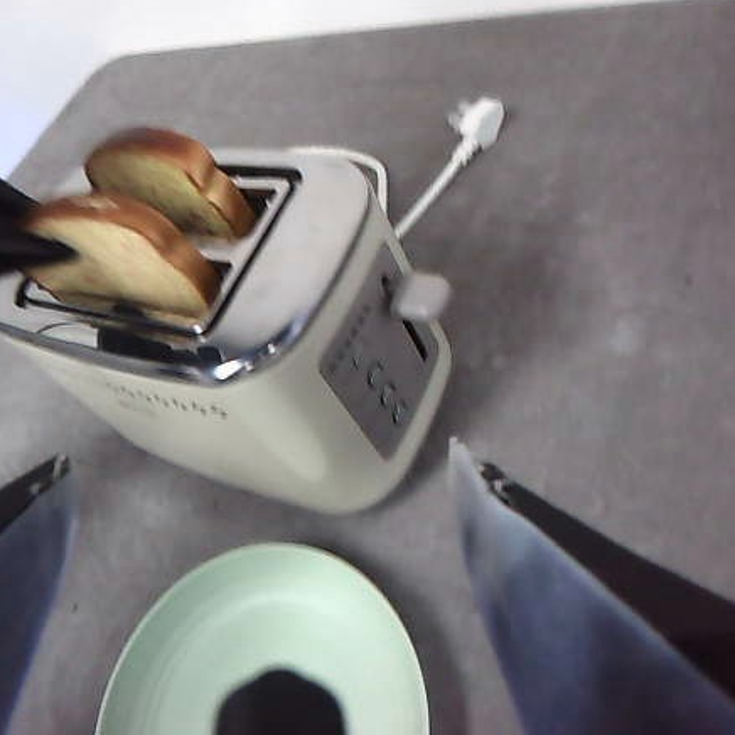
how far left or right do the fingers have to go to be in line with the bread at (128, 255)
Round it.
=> 3 inches to the left
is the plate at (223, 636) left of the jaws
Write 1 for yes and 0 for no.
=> 1
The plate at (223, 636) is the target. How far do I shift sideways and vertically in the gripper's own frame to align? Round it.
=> 1 inch to the left and 11 inches down
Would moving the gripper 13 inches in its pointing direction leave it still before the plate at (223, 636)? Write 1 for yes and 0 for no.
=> 0
